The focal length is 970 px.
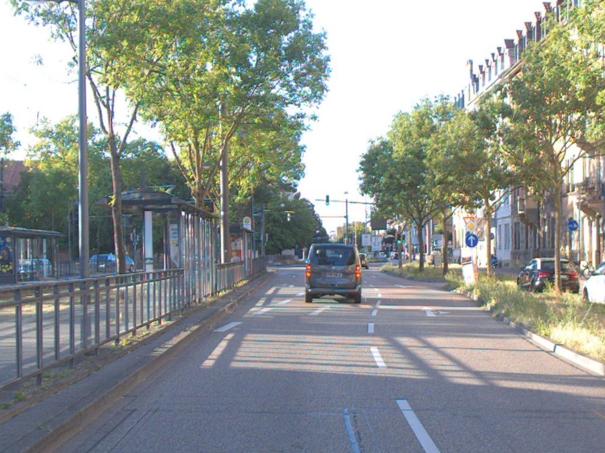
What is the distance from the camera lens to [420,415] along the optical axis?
9293mm

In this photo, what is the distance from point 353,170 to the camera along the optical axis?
2656 inches

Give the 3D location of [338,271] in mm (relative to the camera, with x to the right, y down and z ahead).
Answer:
(1155, 1375, 30823)

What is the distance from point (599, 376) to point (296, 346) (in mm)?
5354

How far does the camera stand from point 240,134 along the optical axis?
117ft

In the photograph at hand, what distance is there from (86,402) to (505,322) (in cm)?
1463

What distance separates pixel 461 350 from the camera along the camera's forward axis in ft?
51.9

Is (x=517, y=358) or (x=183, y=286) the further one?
(x=183, y=286)

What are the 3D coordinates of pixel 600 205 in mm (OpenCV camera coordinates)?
(16727, -1130, 54365)

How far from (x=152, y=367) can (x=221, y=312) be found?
1139cm

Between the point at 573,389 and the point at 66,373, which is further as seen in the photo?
the point at 573,389

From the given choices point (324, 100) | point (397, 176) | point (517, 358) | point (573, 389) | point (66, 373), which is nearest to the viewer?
point (66, 373)

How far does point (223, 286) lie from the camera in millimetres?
32911

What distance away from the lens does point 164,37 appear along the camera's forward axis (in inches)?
787

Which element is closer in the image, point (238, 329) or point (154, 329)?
point (154, 329)

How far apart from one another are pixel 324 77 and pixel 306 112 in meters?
1.80

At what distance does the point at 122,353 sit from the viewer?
515 inches

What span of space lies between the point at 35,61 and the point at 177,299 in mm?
5418

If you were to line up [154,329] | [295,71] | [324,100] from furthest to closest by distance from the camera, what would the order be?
[324,100] > [295,71] > [154,329]

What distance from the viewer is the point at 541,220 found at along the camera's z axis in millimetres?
69130

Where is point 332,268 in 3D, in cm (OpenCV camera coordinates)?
(94, 127, 3089)

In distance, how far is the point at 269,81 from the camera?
30585 mm

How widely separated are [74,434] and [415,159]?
46.8 m
